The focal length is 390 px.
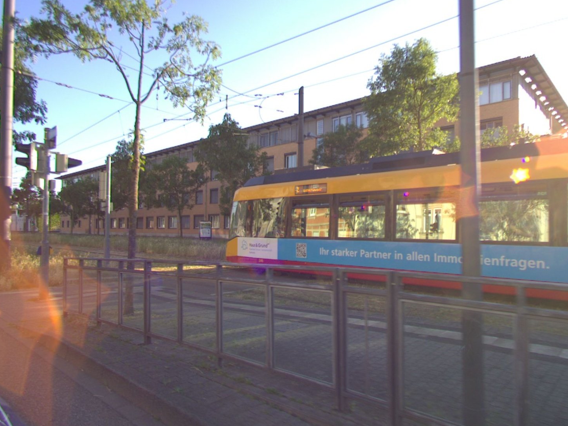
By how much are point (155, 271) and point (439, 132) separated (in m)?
11.4

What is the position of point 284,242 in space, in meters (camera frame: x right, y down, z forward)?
(0.02, 0.90, 12.03)

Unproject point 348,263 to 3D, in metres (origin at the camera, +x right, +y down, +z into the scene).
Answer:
(1.74, 1.31, 10.32)

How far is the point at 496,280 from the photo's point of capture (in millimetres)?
7738

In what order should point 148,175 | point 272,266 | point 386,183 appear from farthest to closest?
point 148,175, point 272,266, point 386,183

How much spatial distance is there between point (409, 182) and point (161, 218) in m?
61.6

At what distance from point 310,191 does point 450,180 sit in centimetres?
416

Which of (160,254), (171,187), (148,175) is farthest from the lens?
(171,187)

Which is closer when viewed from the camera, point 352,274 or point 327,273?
point 352,274

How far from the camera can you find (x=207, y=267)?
15180 millimetres

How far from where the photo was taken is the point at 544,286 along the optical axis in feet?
23.3

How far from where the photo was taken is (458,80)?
2.26 metres

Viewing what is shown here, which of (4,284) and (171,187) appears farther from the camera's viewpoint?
(171,187)

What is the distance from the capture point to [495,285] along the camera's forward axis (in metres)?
7.69

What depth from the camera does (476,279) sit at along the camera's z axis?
7989 millimetres

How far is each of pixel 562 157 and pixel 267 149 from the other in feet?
139

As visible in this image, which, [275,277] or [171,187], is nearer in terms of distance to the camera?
[275,277]

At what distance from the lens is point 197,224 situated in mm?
58984

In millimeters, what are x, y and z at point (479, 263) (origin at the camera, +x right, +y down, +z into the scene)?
(4103, 1026, 7939)

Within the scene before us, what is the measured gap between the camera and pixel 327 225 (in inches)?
440

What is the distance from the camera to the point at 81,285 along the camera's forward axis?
1015cm

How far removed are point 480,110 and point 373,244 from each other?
7791 mm

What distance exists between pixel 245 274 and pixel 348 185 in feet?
15.2
